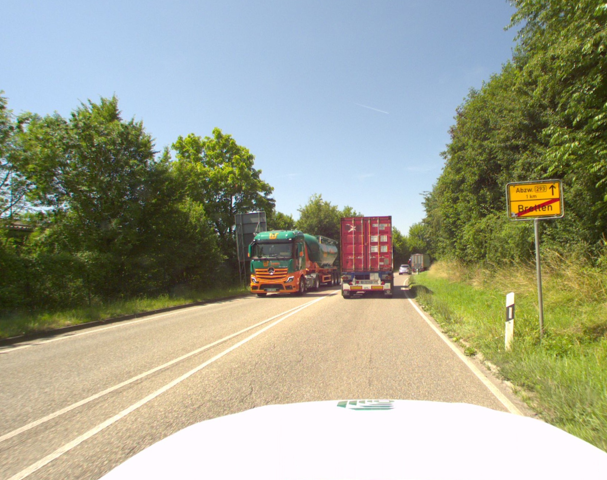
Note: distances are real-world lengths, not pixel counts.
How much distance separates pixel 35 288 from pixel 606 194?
17.0m

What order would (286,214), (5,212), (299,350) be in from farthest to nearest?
(286,214) → (5,212) → (299,350)

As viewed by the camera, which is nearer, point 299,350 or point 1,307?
point 299,350

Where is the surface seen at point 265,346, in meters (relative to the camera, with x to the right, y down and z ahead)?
(-0.67, 2.01, 6.84)

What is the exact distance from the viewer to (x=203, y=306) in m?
15.2

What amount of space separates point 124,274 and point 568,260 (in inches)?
720

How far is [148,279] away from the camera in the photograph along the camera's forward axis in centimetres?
1997

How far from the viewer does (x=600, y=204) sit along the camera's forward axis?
7.35 meters

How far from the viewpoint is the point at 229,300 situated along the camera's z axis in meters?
18.1

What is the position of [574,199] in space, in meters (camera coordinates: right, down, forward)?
(7.98, -1.21, 9.36)

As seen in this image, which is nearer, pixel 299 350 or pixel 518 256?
pixel 299 350

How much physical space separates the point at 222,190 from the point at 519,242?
78.1 ft

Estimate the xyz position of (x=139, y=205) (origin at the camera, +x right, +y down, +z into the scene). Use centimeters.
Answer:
(-756, -154, 1849)

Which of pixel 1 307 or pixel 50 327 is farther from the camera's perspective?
pixel 1 307

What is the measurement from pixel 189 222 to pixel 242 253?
5912 mm

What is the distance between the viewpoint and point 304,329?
8.61 metres

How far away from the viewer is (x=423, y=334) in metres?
7.26

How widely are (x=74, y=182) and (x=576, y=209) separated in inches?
811

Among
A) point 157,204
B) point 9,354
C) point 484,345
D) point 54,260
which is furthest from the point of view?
point 157,204

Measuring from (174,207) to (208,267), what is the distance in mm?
4665

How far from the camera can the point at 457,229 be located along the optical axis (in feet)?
68.3

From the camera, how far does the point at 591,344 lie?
5.05 meters

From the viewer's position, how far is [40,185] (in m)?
16.8
